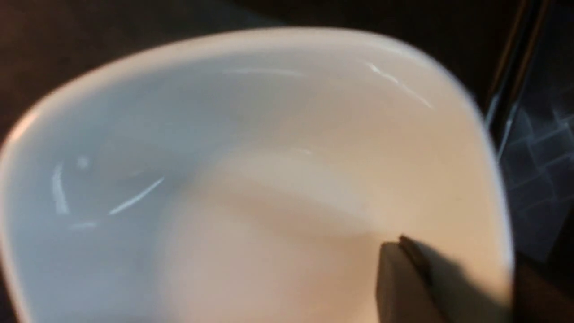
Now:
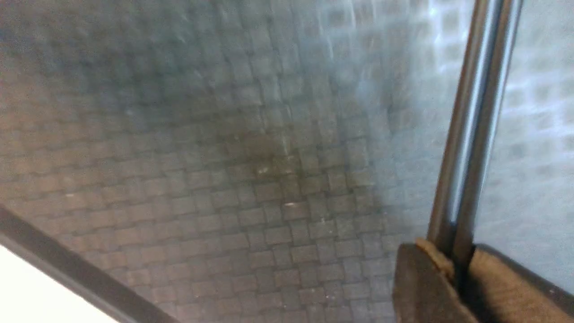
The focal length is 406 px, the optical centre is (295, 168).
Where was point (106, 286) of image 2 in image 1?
out of view
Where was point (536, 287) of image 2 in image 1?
on the gripper
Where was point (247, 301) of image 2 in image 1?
out of view
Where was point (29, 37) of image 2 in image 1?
out of view
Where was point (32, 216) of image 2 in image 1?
out of view
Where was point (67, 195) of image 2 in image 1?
out of view
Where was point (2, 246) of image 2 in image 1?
out of view
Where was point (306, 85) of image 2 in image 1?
out of view
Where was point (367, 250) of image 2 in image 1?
out of view
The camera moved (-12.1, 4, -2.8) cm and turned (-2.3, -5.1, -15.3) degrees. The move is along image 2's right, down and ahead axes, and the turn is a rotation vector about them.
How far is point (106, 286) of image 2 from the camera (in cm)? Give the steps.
Match in image 1: out of view, so can't triangulate
Depth ~ 20.5 cm
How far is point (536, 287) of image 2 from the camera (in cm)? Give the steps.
Match in image 1: it moves with the camera, so can't triangulate
Depth ~ 9.0 cm
